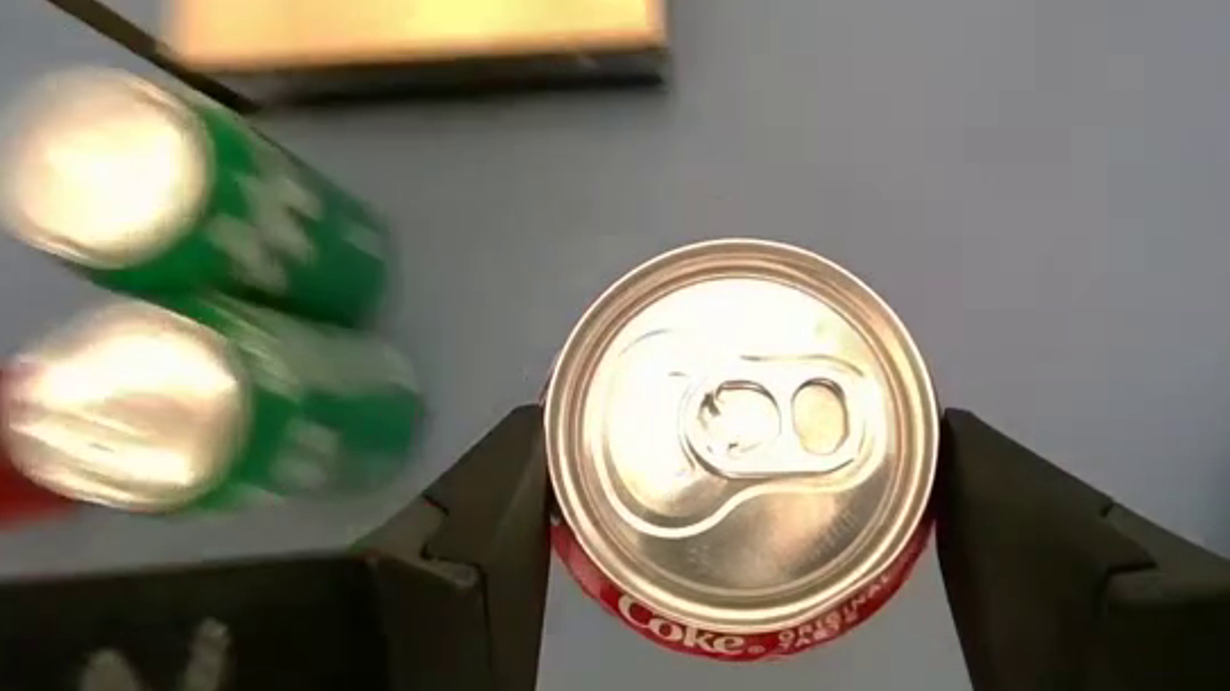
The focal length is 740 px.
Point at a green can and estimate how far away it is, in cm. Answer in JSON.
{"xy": [202, 404], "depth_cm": 17.7}
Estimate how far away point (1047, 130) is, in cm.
29.9
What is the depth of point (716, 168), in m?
0.316
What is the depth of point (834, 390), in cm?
9.4
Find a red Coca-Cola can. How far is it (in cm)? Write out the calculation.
Location: (741, 404)
Edges: (741, 241), (741, 660)
Span in pixels = 660 - 241 = 419 px
True span ≈ 5.3 cm
Depth = focal length × true span / span in pixels = 740 × 5.3 / 419 = 9.4 cm
